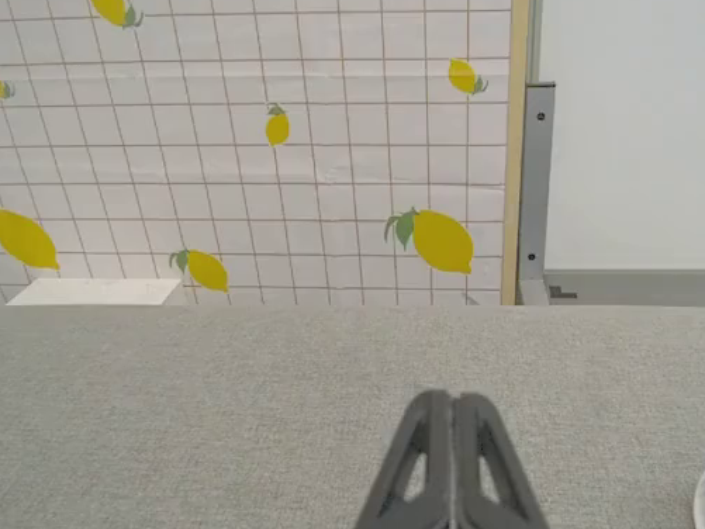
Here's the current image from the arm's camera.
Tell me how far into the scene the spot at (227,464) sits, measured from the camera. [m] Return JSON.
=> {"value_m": 0.306}
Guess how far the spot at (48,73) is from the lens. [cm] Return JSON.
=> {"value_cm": 92.0}
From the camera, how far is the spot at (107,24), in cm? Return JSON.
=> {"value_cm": 88.5}
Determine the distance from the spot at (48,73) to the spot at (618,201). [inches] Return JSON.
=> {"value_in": 31.2}
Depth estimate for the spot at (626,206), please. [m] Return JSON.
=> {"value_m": 1.043}
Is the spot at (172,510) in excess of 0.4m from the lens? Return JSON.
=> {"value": false}
